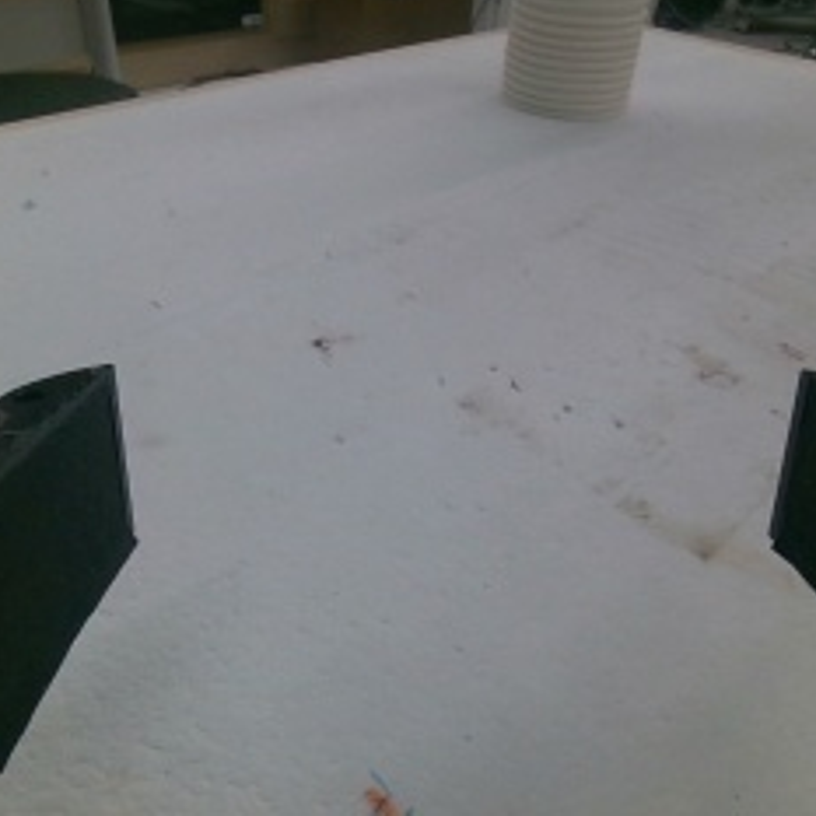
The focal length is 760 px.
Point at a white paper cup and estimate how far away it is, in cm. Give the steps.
Position in the image: (579, 15)
Opposite edges: (509, 47), (635, 47)
Span in pixels = 635 - 509 = 126 px
Physical span ≈ 6.5 cm
Distance from the camera = focal length × physical span / span in pixels = 760 × 6.5 / 126 = 39.2 cm
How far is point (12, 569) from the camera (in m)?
0.072
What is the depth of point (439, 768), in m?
0.126
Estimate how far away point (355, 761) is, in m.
0.126
